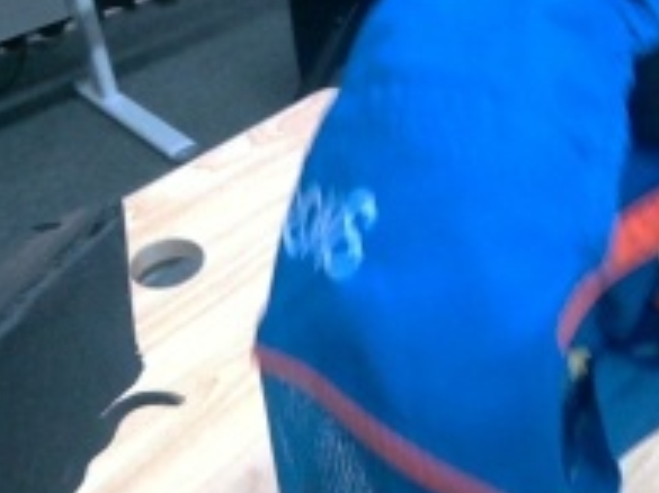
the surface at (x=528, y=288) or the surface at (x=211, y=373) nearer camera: The surface at (x=528, y=288).
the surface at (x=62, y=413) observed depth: 8.4cm.
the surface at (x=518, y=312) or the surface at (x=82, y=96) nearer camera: The surface at (x=518, y=312).
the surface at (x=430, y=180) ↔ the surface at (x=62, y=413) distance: 5.4cm.
